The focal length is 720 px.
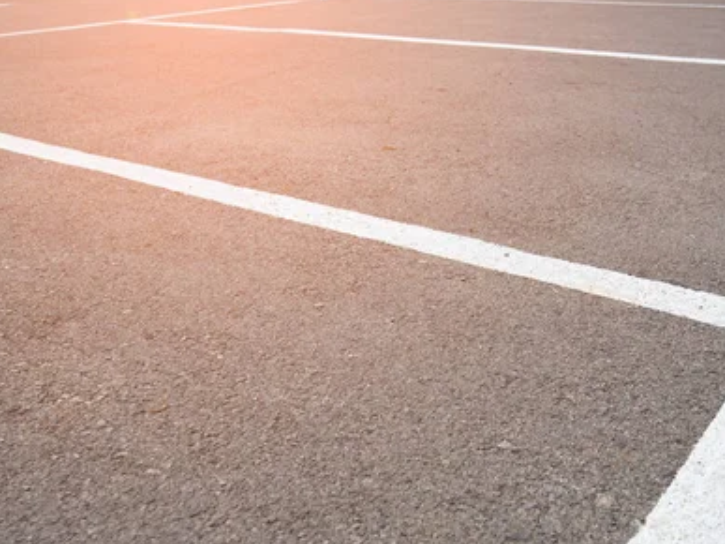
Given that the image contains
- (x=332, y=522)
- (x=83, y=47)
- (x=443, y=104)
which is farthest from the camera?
(x=83, y=47)

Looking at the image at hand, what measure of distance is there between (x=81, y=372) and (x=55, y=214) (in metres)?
1.18

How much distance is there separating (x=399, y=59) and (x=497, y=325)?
13.4 ft

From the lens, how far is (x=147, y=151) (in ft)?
11.6

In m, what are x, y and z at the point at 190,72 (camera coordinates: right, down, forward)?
(-1.23, -1.43, 5.30)

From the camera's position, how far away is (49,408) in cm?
171

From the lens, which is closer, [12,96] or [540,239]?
[540,239]

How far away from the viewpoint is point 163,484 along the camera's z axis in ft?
4.80

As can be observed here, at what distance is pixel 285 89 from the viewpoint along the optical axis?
469 cm

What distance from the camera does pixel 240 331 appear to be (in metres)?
1.98

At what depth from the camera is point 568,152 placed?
129 inches

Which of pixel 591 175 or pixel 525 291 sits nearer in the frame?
pixel 525 291

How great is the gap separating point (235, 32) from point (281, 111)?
3.30 meters

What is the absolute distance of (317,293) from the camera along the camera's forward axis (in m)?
2.14

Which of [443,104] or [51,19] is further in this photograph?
[51,19]

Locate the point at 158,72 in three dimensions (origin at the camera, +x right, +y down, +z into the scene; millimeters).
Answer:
(-1454, -1432, 5325)

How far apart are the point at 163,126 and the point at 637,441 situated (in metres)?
3.15

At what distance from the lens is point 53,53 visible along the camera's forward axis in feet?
20.4

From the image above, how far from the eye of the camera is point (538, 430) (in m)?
1.52

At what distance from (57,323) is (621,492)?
1.55 m

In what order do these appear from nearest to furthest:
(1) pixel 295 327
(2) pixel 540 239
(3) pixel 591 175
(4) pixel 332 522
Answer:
1. (4) pixel 332 522
2. (1) pixel 295 327
3. (2) pixel 540 239
4. (3) pixel 591 175

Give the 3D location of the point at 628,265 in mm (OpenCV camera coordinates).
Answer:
(830, -20, 2183)

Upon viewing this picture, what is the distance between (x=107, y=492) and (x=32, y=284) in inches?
42.5
